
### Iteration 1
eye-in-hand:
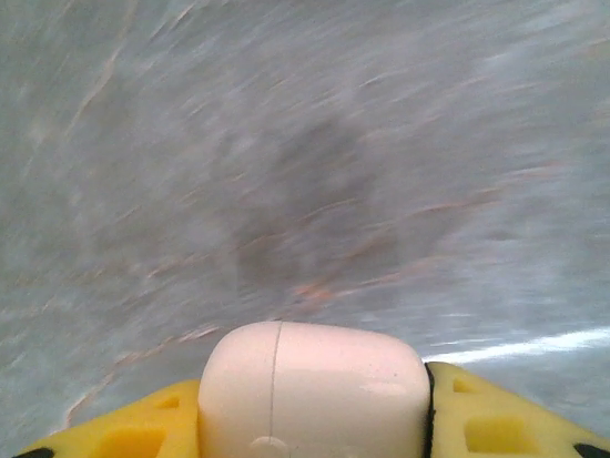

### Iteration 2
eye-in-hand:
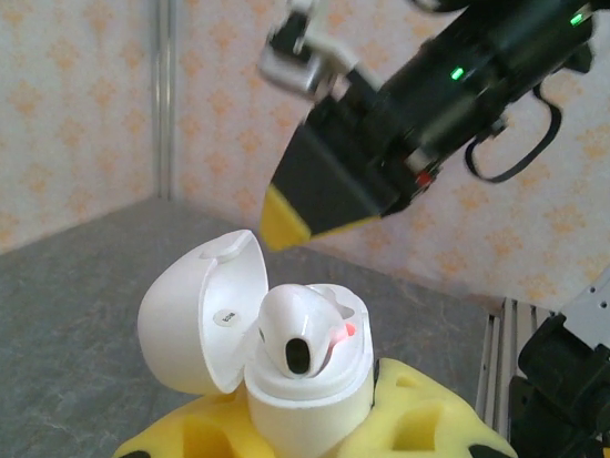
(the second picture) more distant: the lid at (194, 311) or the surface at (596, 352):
the surface at (596, 352)

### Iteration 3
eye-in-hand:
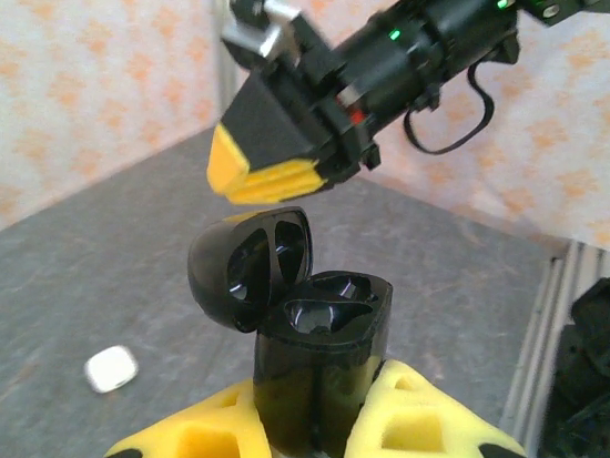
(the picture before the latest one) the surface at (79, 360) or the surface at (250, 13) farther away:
the surface at (250, 13)
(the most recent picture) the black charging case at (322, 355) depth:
68mm
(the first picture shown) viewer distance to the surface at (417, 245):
147mm
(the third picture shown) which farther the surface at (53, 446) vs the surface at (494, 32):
the surface at (53, 446)
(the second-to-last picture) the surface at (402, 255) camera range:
804mm
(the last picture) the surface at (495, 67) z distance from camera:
663mm
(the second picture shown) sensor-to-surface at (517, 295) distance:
740mm
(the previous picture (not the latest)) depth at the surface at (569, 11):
211mm
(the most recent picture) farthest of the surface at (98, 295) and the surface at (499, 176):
the surface at (499, 176)
